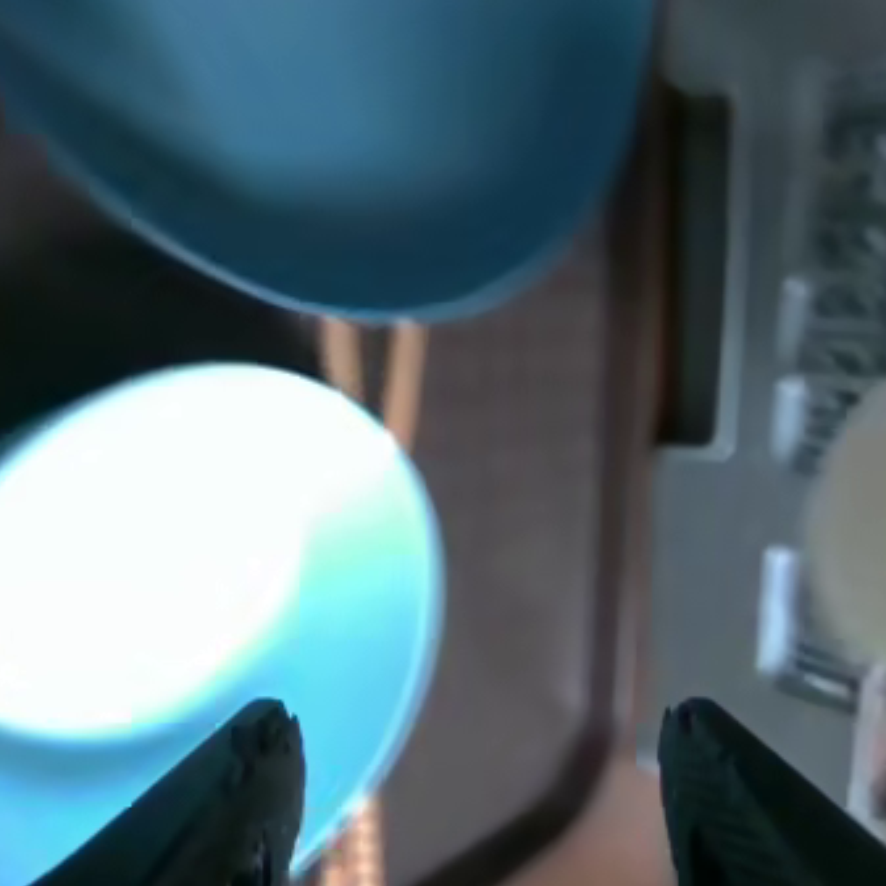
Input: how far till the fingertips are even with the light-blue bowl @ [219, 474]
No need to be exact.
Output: 0.12 metres from the fingertips.
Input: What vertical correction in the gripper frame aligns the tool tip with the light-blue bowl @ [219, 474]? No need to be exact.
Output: Move 0.03 metres down.
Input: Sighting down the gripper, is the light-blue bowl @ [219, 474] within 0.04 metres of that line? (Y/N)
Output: N
